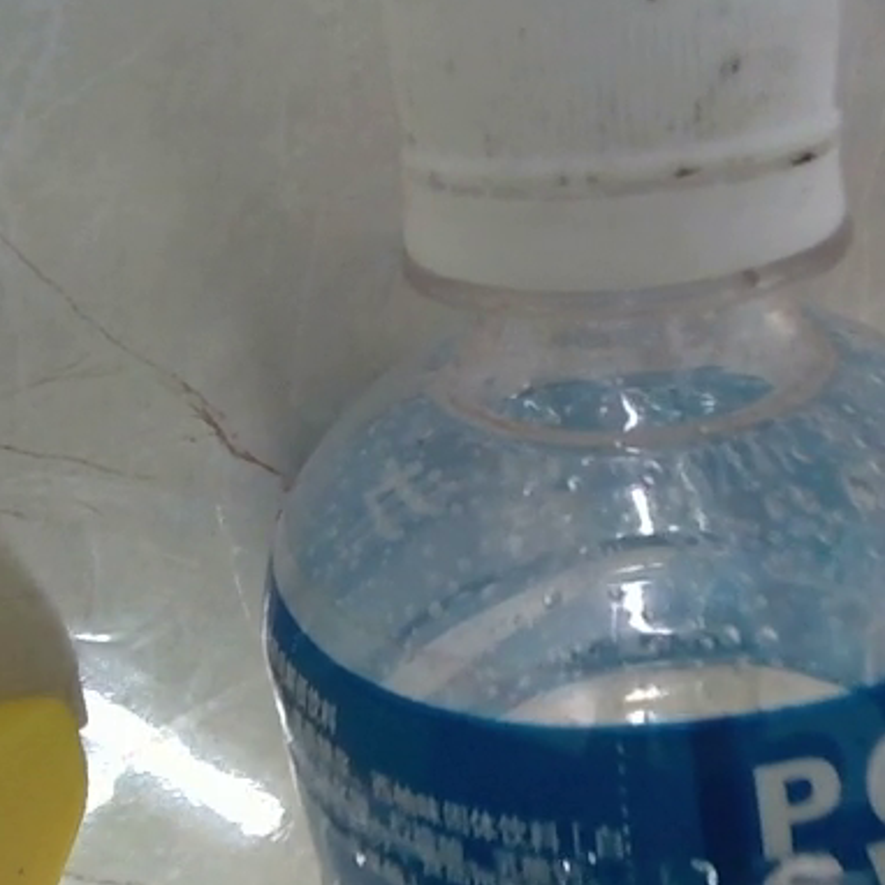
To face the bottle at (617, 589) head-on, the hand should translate 6 millimetres right and 26 millimetres up.
